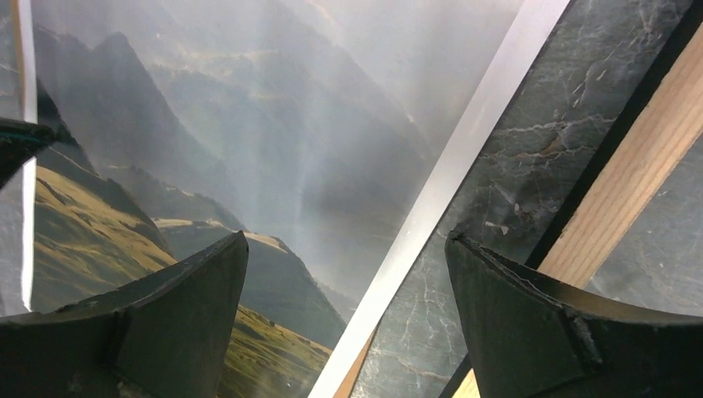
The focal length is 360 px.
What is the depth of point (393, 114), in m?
0.148
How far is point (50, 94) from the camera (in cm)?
24.7
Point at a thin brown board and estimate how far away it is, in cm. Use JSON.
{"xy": [662, 136], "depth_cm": 9.8}
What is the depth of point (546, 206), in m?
0.133
